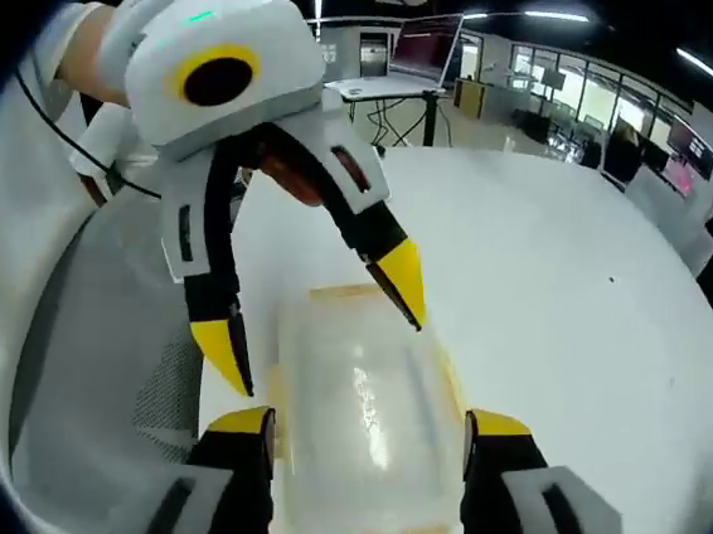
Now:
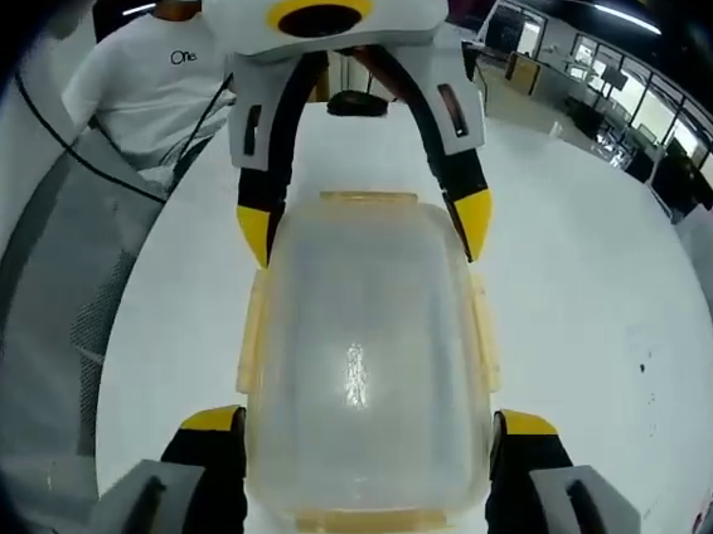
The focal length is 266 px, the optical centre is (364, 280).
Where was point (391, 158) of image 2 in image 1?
[405, 183]
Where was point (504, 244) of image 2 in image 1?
[494, 222]
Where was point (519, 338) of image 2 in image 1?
[521, 266]
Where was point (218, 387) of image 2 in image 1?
[347, 327]
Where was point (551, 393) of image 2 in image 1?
[553, 293]
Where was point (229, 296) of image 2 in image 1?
[333, 272]
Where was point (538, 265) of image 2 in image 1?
[518, 229]
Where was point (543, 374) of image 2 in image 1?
[544, 283]
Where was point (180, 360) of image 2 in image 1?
[305, 320]
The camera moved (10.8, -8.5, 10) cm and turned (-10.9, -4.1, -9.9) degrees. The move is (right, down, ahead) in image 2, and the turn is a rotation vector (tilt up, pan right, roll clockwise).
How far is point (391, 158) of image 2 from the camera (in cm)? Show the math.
Match in image 1: (405, 183)
Lens distortion: too large to triangulate
Estimated depth ≈ 31.1 cm
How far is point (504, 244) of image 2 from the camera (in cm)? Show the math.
Match in image 1: (494, 222)
Lens distortion: too large to triangulate
Estimated depth ≈ 24.3 cm
